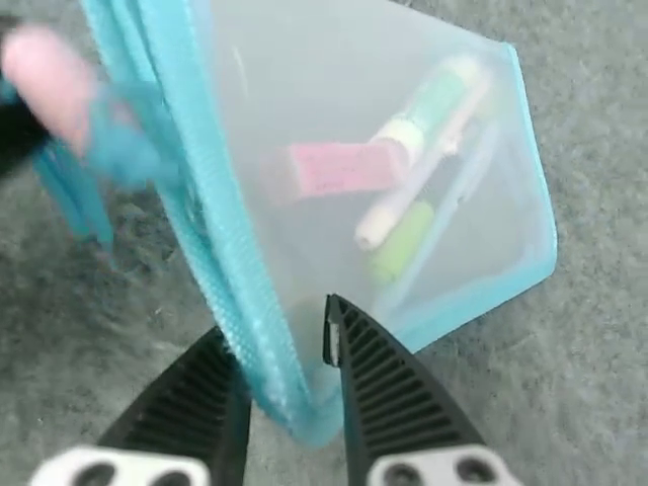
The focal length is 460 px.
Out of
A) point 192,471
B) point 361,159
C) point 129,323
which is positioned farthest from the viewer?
point 361,159

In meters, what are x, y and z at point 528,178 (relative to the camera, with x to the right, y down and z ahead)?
(0.113, -0.038, 0.265)

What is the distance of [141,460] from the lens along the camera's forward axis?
0.243 feet

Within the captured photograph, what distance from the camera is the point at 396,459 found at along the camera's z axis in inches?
3.00

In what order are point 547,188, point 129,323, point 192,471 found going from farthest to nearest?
point 547,188 → point 129,323 → point 192,471

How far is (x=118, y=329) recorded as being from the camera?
0.185m

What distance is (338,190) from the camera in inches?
8.37

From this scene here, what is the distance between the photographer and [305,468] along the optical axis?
190 mm

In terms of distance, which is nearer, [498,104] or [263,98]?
[263,98]

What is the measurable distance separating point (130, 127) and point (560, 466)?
229mm

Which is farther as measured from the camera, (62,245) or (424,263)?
(424,263)

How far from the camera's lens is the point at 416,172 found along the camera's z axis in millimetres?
237

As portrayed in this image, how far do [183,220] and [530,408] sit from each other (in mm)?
188

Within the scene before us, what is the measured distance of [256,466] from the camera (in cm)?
18.7

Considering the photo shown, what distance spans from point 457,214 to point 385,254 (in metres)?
0.053

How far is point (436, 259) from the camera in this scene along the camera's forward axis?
23.1 centimetres

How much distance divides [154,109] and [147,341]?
0.366 ft

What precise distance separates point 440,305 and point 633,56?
0.802ft

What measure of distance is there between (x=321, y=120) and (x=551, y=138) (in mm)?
160

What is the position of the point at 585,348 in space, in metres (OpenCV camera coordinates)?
(0.129, 0.054, 0.234)

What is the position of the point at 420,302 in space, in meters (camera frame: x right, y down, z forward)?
(0.042, 0.028, 0.220)

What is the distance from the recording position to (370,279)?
21.1cm

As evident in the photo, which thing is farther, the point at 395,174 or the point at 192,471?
the point at 395,174
